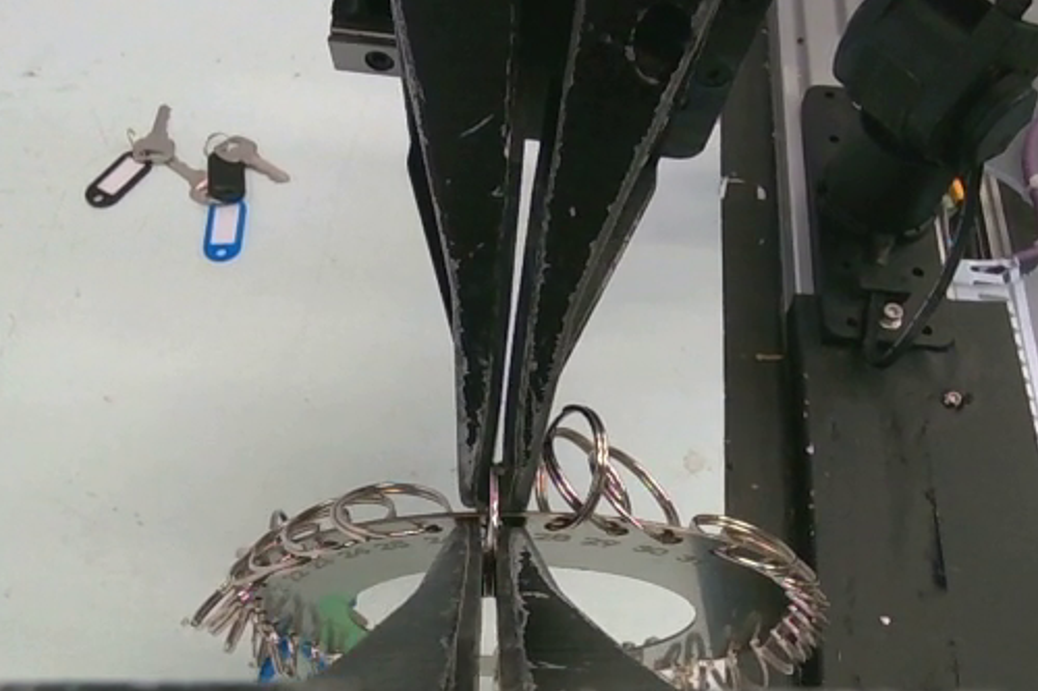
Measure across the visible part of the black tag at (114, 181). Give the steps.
True span ≈ 3.9 cm
Edge pixels: (91, 205), (135, 161)
Span in pixels = √((135 - 91)² + (205 - 161)²) = 62 px
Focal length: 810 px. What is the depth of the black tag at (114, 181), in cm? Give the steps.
Distance from the camera = focal length · true span / span in pixels = 810 · 3.9 / 62 = 51.0 cm
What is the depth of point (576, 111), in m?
0.114
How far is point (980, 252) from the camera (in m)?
0.464
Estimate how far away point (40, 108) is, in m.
0.521
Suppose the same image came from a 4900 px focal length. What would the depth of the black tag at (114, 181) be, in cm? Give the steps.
Distance from the camera = focal length · true span / span in pixels = 4900 · 3.9 / 62 = 308.2 cm
